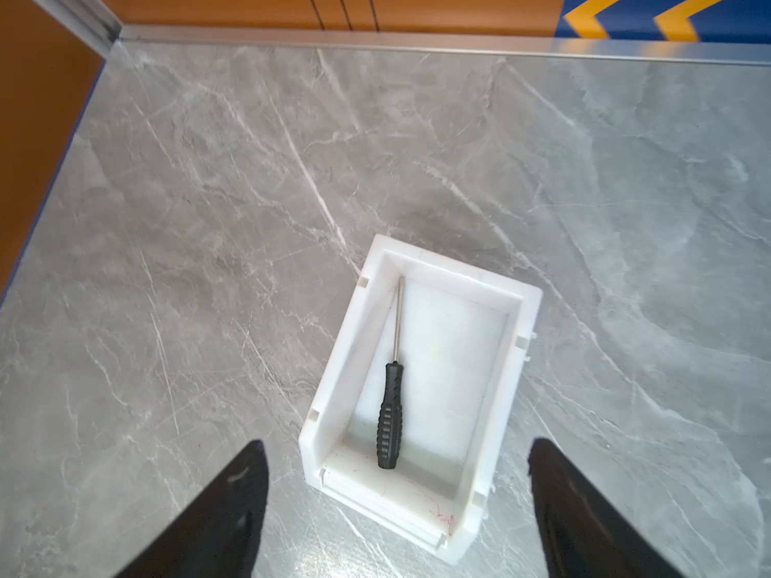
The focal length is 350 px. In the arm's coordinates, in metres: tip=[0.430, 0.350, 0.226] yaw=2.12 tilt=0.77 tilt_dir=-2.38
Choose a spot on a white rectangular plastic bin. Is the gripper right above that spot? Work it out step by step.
White rectangular plastic bin: pixel (344, 345)
Where the gripper would land: (447, 395)
Offset right in the image ~ -0.064 m
Offset up in the image ~ 0.036 m
Image right, in the arm's axes = (cos(yaw), sin(yaw)) = (cos(2.12), sin(2.12)) = (-0.522, 0.853)
Image up, in the arm's axes = (-sin(yaw), cos(yaw)) = (-0.853, -0.522)
Move = offset right * image right + offset up * image up = -0.064 * (-0.522, 0.853) + 0.036 * (-0.853, -0.522) = (0.003, -0.073) m
Target = tip + move = (0.430, 0.350) + (0.003, -0.073) = (0.433, 0.277) m
Length of the move = sqrt(0.003**2 + (-0.073)**2) = 0.073 m
Lined up (within 0.02 m)? 0.073 >= 0.02, so no
